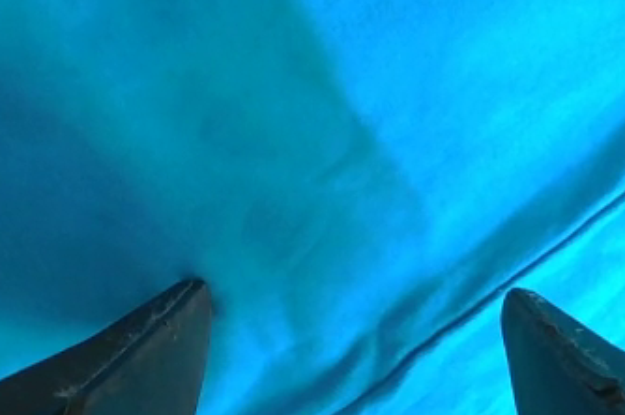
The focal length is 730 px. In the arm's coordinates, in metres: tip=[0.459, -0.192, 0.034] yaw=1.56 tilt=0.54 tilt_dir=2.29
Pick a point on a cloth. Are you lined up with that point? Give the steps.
Cloth: at (425, 34)
Spot straight below the gripper: (321, 257)
Offset right in the image ≈ 0.021 m
Offset up in the image ≈ 0.049 m
Image right, in the arm's axes = (cos(yaw), sin(yaw)) = (cos(1.56), sin(1.56)) = (0.011, 1.000)
Image up, in the arm's axes = (-sin(yaw), cos(yaw)) = (-1.000, 0.011)
Move = offset right · image right + offset up · image up = 0.021 · (0.011, 1.000) + 0.049 · (-1.000, 0.011) = (-0.049, 0.022) m
Target = tip + move = (0.459, -0.192) + (-0.049, 0.022) = (0.410, -0.170) m
Distance to move = √((-0.049)² + 0.022²) = 0.054 m
Lined up (within 0.02 m)? 0.054 ≥ 0.02, so no
